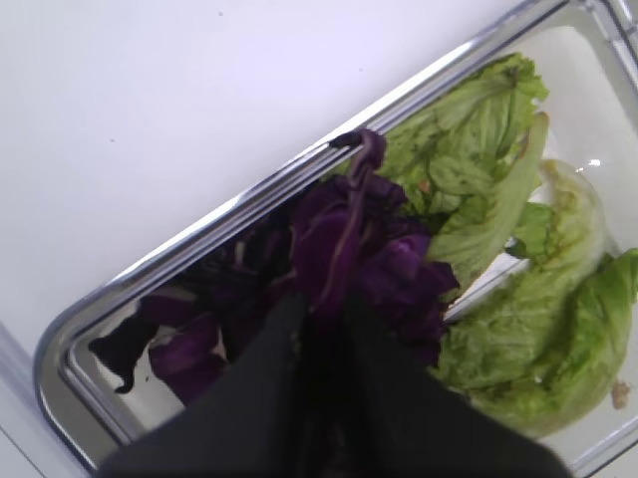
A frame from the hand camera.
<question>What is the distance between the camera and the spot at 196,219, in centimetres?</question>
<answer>18.6</answer>
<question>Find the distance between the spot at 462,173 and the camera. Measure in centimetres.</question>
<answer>17.2</answer>
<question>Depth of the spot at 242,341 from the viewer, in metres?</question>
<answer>0.173</answer>
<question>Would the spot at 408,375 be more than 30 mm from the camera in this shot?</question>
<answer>yes</answer>
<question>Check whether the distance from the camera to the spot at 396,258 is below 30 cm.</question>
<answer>yes</answer>
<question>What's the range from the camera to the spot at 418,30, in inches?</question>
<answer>7.3</answer>
